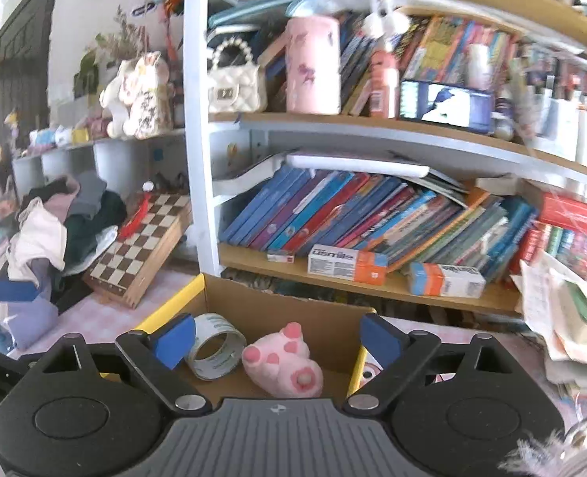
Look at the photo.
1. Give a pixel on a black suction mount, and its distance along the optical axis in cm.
I can't tell, because I don't see any black suction mount.
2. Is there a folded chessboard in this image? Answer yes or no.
yes
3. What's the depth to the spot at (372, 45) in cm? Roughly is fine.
Somewhere near 42 centimetres.
